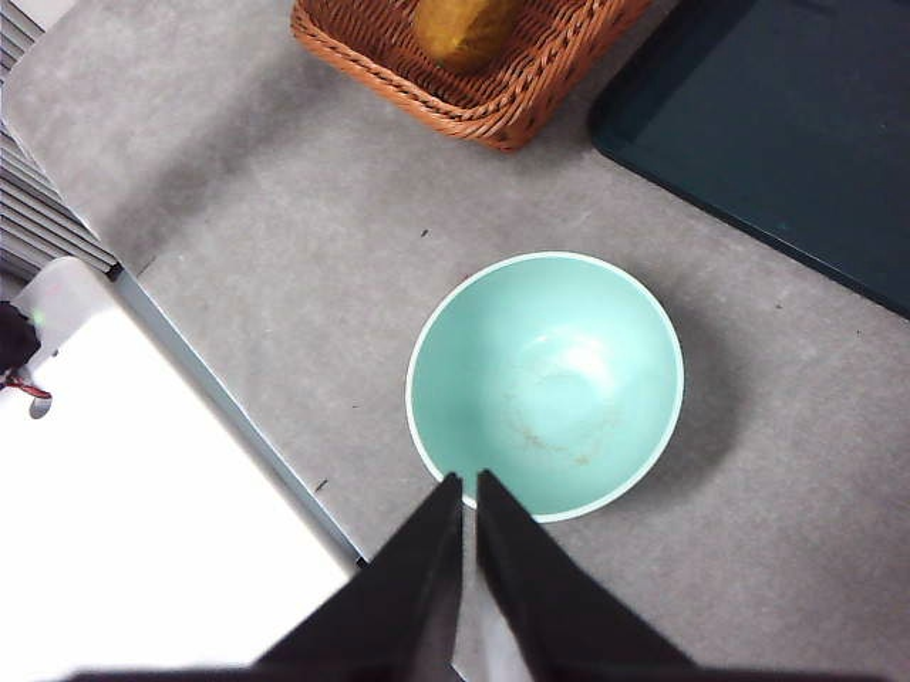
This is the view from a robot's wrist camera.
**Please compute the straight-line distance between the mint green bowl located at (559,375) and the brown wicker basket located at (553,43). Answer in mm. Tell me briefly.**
Roughly 168 mm in a straight line.

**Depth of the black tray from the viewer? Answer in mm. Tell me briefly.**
Close to 331 mm.

